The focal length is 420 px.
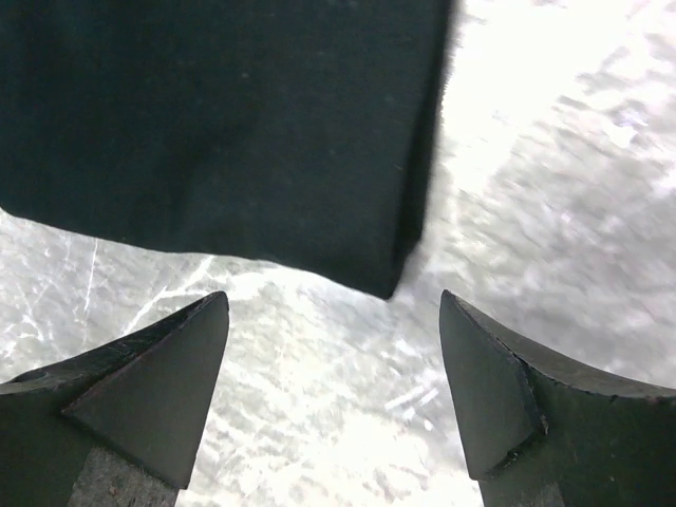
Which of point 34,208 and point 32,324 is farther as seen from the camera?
point 32,324

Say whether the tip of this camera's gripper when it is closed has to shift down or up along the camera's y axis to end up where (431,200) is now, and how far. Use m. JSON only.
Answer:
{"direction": "up", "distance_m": 0.042}

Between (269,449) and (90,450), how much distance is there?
20.2cm

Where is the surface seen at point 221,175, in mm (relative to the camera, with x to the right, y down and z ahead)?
(-60, -36, 200)

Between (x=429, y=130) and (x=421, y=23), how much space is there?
0.043 metres

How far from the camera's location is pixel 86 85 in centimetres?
21.6

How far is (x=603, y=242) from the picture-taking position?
0.553 ft

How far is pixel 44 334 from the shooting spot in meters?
0.305

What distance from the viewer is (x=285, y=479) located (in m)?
0.253

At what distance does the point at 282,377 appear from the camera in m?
0.238

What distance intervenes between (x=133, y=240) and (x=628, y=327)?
24.9 centimetres

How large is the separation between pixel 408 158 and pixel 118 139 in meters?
0.150

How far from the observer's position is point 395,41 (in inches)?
6.85

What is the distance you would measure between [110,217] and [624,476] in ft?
0.804

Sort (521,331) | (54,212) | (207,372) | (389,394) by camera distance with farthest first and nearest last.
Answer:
(54,212), (389,394), (521,331), (207,372)

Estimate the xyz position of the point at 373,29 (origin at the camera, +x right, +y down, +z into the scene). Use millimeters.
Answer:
(11, -95, 175)

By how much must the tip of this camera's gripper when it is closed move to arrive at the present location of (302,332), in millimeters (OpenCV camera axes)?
(-19, 26, 78)

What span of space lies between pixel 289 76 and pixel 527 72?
9.9 cm

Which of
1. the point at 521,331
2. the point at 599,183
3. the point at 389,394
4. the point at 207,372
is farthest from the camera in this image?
the point at 389,394

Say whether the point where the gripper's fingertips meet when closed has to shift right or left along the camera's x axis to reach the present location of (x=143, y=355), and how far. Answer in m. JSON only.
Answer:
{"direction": "left", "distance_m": 0.039}

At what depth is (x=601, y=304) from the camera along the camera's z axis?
174mm

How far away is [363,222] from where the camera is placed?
0.182m

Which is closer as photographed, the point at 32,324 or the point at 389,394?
the point at 389,394

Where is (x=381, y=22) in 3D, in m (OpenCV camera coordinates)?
(0.015, -0.096, 0.174)

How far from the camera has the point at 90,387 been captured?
0.071m

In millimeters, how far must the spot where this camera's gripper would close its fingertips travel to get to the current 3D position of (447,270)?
69

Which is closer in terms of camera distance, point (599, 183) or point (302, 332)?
point (599, 183)
